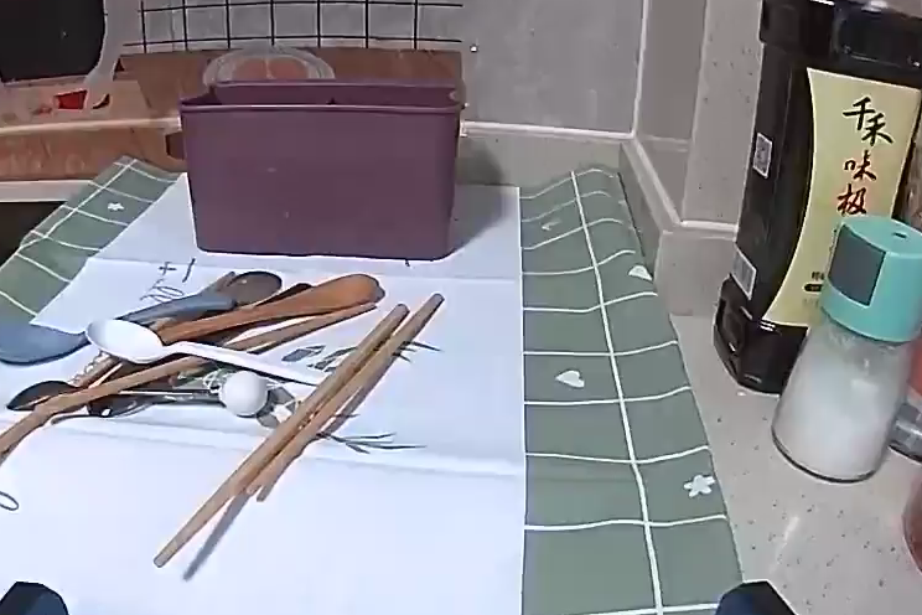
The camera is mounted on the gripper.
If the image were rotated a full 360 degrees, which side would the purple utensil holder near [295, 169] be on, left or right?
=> left
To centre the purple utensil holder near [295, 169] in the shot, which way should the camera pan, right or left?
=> left
